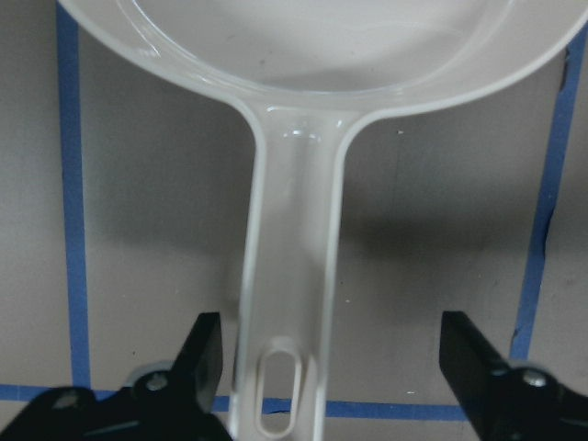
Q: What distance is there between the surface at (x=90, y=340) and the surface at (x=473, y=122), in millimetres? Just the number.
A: 228
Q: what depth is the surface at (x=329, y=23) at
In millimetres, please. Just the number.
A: 193
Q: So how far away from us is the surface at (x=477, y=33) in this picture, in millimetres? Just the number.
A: 193
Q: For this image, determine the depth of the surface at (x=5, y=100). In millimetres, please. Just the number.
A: 204
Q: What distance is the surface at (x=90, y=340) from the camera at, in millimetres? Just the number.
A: 229
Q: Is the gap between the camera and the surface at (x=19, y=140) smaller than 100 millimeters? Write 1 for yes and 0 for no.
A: 0
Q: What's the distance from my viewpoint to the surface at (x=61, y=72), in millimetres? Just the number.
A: 202
